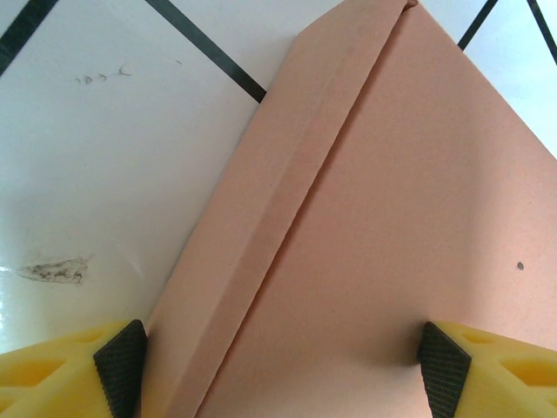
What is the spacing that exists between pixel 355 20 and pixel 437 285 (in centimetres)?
6.7

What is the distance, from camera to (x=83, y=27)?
0.257 feet

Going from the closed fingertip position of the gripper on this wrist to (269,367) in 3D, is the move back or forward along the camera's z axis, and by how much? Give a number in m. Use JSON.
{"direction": "back", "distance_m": 0.022}

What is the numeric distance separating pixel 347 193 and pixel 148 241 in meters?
0.06

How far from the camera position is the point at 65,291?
0.297ft

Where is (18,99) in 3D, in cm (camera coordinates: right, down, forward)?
(-5.8, -2.5, 7.7)

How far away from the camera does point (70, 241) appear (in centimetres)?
8.8

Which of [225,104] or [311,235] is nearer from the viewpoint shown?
[311,235]

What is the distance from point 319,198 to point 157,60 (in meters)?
0.06

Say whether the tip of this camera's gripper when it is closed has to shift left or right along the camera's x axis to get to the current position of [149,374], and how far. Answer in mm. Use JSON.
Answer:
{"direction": "left", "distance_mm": 32}

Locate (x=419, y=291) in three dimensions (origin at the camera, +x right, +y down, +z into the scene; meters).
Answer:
(0.037, 0.021, 0.088)

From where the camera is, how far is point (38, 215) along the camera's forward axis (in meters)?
0.08

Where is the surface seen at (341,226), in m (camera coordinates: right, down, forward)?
(0.014, 0.003, 0.073)

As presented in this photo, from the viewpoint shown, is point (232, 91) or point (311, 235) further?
point (232, 91)

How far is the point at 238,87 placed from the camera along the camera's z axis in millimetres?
96

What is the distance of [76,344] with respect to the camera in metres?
0.07

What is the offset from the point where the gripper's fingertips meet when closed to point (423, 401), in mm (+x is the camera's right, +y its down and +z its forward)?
(40, 20, 3)

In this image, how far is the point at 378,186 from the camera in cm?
7.6

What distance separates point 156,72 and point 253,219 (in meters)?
0.05

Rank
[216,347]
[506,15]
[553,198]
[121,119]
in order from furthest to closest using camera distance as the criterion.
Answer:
[506,15] > [553,198] > [121,119] > [216,347]

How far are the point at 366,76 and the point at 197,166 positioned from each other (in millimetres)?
51

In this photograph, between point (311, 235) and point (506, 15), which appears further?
point (506, 15)

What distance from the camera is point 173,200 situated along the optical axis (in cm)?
9.6

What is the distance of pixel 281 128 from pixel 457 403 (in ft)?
0.23

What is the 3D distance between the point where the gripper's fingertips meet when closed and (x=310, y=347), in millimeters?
19

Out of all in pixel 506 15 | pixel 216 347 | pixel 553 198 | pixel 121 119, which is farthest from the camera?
pixel 506 15

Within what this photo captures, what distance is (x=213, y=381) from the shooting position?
6.7cm
